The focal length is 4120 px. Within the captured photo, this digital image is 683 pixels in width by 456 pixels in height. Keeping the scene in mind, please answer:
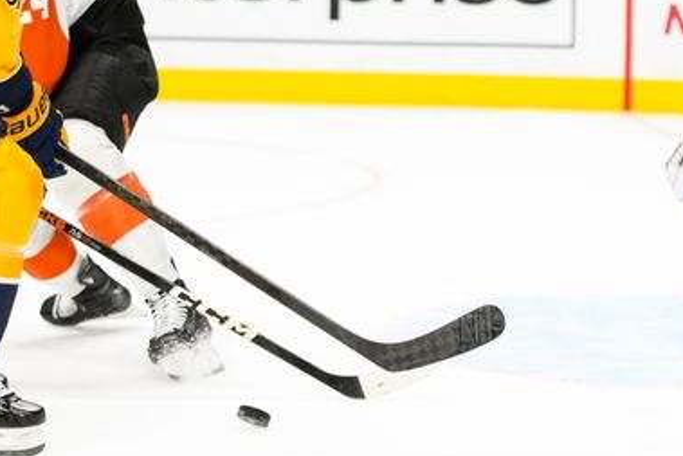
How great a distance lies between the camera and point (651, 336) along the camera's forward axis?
8152 mm

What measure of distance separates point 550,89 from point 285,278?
679 centimetres

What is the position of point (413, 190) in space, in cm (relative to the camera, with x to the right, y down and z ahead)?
(21, -11, 1212)

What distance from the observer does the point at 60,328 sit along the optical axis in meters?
8.32

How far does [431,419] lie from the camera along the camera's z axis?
6865 millimetres

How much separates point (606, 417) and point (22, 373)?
3.92ft

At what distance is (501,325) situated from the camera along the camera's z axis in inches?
269

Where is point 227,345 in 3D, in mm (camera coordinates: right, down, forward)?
(-220, 227, 7995)

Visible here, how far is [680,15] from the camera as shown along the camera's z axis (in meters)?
15.8

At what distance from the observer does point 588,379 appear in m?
7.41

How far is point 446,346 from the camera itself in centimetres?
693

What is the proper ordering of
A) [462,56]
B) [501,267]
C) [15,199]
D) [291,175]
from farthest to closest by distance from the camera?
1. [462,56]
2. [291,175]
3. [501,267]
4. [15,199]

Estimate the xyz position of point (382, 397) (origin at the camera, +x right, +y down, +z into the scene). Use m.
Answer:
(0.07, 0.29, 7.07)

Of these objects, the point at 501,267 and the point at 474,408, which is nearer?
the point at 474,408

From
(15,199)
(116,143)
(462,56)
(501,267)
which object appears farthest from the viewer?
(462,56)

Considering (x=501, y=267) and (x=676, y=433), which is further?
(x=501, y=267)

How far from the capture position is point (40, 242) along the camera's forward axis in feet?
25.8

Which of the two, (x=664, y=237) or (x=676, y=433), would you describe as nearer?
(x=676, y=433)

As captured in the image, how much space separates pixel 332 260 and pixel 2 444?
3624 mm

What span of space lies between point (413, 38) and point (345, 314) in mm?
7815

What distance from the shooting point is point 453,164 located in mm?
13151

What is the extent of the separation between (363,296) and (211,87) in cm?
788

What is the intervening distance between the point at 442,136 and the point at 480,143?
37cm
